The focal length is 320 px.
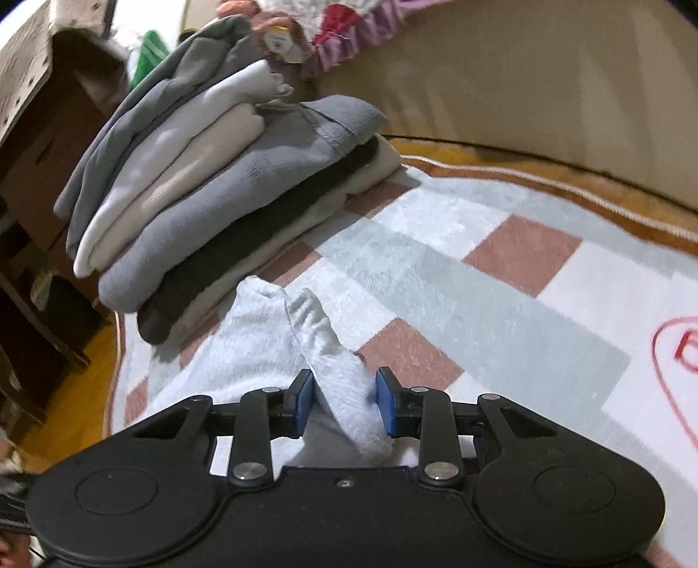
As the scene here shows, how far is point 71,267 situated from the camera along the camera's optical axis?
58.4 cm

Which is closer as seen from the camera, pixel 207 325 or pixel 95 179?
pixel 95 179

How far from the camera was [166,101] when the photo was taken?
234 mm

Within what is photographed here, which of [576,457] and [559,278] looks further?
[559,278]

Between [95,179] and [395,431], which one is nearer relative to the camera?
[395,431]

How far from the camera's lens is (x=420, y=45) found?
28.5cm

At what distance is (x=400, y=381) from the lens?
185 mm

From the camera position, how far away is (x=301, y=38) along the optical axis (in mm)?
436

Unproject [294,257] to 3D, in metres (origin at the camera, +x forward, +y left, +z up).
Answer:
(0.363, 0.057, 0.052)

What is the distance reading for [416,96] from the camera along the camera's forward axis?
37.5 centimetres

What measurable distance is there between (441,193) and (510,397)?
0.739ft

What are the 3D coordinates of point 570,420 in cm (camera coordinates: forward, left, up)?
(11.7, -10.5, -5.4)

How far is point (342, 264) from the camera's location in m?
0.303

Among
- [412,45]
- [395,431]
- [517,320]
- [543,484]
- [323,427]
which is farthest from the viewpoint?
[412,45]

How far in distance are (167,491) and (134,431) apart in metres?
0.025

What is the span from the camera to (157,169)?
0.890 feet

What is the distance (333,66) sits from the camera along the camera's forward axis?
44.7 centimetres

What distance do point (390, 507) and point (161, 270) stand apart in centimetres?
33.5

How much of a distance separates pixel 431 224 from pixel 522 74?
0.178m

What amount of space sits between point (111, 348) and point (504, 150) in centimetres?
79.7

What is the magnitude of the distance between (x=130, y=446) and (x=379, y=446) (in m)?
0.096

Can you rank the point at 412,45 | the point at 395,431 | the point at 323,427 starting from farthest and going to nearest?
1. the point at 412,45
2. the point at 323,427
3. the point at 395,431

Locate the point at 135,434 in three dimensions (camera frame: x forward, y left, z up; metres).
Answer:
(0.062, 0.051, -0.032)
